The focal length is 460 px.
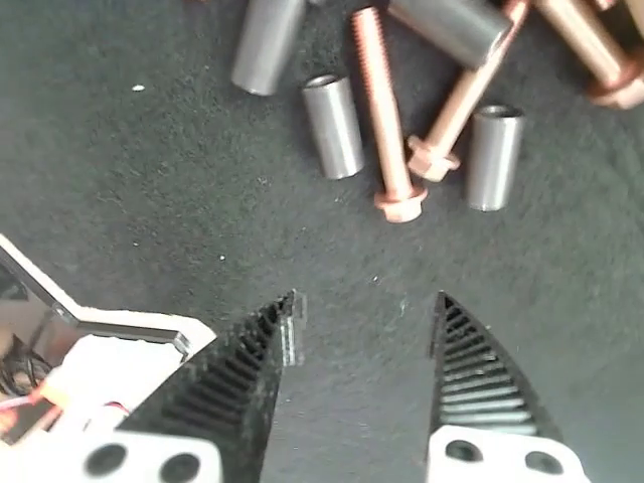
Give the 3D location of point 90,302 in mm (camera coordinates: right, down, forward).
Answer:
(-123, 37, 249)

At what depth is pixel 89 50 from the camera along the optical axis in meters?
0.173

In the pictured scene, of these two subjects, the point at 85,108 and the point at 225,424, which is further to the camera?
the point at 85,108

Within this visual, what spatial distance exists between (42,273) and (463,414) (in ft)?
0.763

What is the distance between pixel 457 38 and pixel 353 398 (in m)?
0.196

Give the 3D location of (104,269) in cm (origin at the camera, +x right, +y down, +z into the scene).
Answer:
(-11.1, 1.8, 24.0)

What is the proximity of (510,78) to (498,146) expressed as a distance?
0.024 m

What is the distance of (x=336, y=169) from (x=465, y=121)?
2.05 inches

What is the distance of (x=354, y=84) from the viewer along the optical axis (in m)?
0.173

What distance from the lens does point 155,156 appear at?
19.3 centimetres

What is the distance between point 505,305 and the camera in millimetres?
211

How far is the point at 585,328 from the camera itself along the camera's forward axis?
0.700 ft

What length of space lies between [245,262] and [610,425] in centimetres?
21.4

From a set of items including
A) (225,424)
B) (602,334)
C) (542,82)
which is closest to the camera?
(225,424)

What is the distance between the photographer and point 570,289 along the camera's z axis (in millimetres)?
203

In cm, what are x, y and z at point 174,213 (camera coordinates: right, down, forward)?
(-6.5, -0.9, 20.8)

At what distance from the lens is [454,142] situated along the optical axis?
179mm

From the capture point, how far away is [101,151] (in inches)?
7.66

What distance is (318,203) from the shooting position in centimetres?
19.5

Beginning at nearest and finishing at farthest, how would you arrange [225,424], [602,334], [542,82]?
[225,424] → [542,82] → [602,334]

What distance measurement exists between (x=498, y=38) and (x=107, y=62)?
0.142m

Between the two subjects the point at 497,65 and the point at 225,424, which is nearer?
the point at 225,424

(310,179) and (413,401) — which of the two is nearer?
(310,179)
